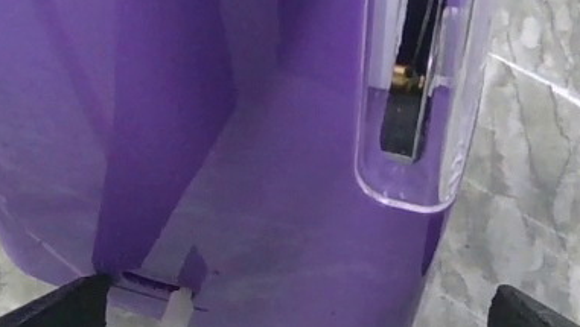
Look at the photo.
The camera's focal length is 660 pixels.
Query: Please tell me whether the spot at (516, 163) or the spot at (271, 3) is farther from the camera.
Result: the spot at (516, 163)
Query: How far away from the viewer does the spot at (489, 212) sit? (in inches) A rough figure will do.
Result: 8 inches
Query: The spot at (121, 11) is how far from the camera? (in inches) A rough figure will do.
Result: 4 inches
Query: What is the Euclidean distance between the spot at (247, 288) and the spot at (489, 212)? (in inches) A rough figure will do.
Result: 4 inches
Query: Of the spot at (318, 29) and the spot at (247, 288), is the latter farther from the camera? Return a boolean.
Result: true
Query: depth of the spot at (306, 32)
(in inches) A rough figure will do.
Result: 4 inches
